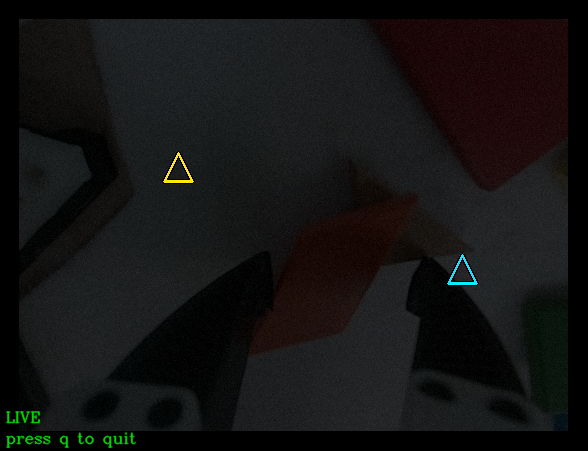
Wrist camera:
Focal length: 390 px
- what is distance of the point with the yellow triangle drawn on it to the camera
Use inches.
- 5.1 inches
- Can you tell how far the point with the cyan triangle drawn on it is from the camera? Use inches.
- 5.6 inches
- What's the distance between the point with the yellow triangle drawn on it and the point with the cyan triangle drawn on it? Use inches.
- 4.2 inches
